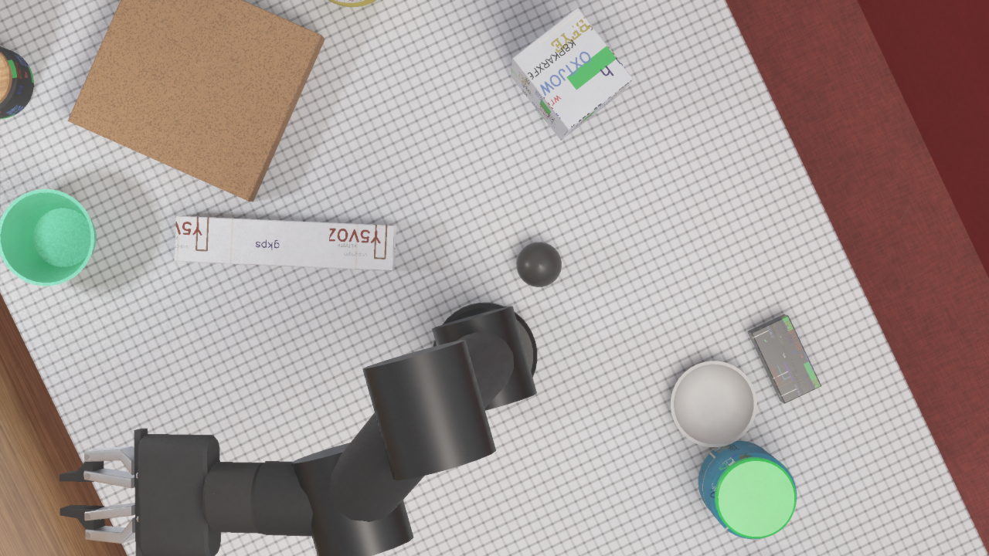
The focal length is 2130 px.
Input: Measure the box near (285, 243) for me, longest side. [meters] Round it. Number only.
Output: 0.2
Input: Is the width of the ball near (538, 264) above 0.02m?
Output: Yes.
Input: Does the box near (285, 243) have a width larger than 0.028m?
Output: Yes.
